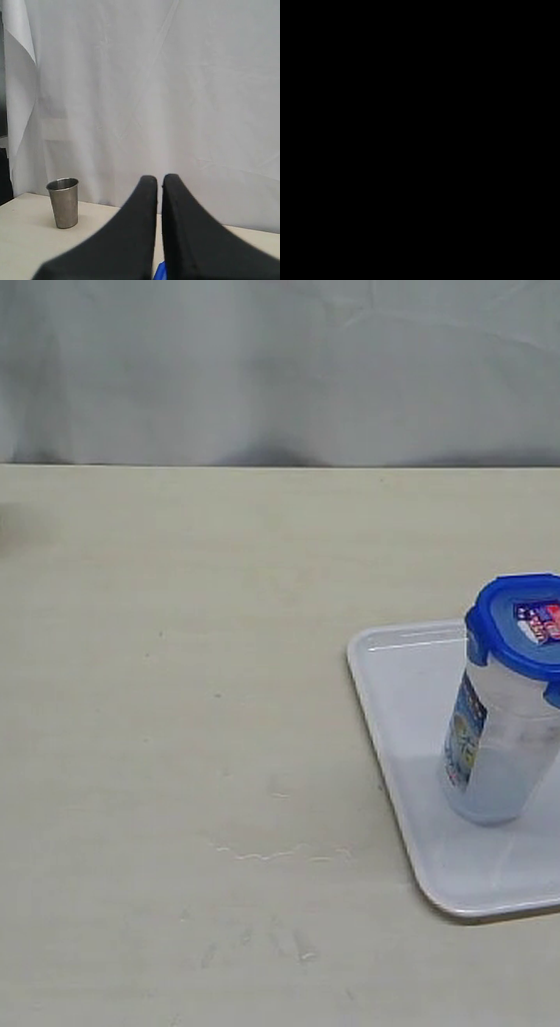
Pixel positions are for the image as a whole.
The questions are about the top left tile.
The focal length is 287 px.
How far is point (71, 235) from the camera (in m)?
0.753
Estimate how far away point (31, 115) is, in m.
1.030
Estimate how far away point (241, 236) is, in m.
0.740
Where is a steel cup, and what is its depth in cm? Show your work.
Position in the image: (64, 202)
Edges: (51, 203), (77, 203)
Size in the image = 77 - 51 = 26 px
Real size ~ 7.3 cm
Distance from the camera = focal length * real size / size in the image = 287 * 7.3 / 26 = 80.6 cm
